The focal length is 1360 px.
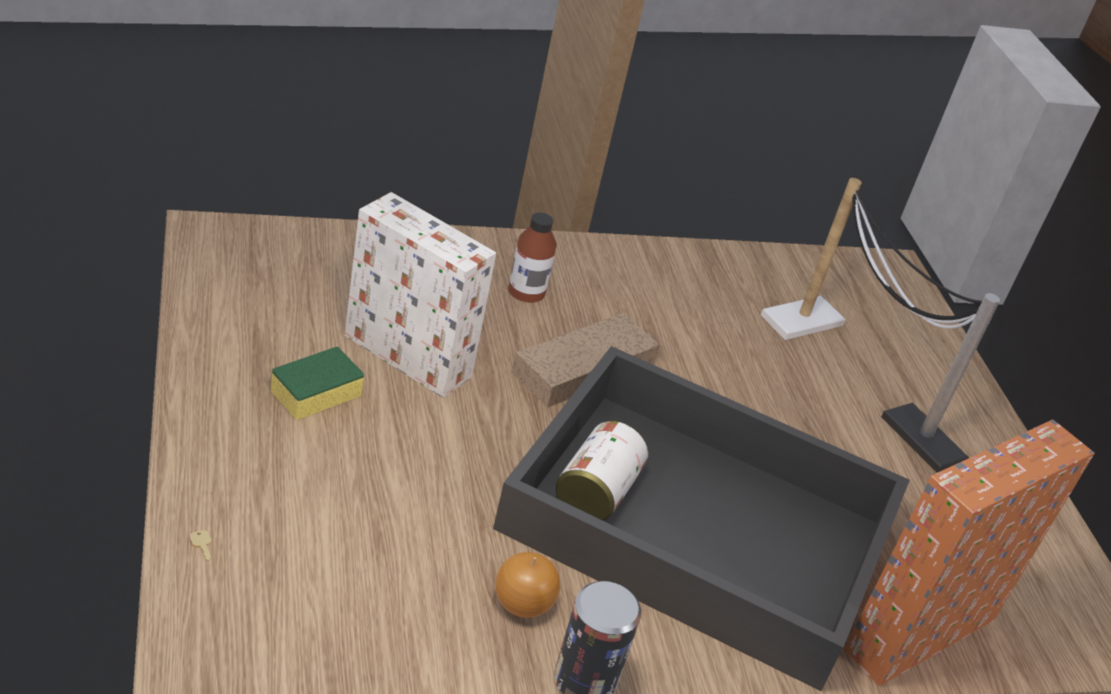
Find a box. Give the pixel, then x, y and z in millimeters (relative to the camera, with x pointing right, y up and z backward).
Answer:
(965, 548), at (408, -201, -1350)

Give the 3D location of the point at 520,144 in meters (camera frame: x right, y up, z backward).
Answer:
(-0.102, 0.590, -3.953)

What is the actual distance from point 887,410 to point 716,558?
0.397 meters

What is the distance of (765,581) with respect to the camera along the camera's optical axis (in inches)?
61.06

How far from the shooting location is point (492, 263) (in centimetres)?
162.0

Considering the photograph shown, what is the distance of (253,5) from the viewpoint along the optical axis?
4.167 meters

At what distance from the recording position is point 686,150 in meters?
4.110

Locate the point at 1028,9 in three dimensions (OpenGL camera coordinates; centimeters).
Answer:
(181.8, 129.7, -522.0)

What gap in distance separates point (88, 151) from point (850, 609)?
8.829 feet

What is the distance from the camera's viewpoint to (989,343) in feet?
11.833

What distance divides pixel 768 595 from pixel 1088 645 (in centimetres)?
38.4

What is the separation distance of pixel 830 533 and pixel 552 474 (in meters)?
0.342

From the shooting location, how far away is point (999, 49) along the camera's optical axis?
3.550 meters

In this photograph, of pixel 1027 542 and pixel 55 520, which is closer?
pixel 1027 542

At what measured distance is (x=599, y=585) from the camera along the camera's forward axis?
4.393 feet

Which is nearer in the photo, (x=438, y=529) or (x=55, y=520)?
(x=438, y=529)

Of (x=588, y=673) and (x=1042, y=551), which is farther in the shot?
(x=1042, y=551)

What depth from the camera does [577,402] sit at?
1620 mm
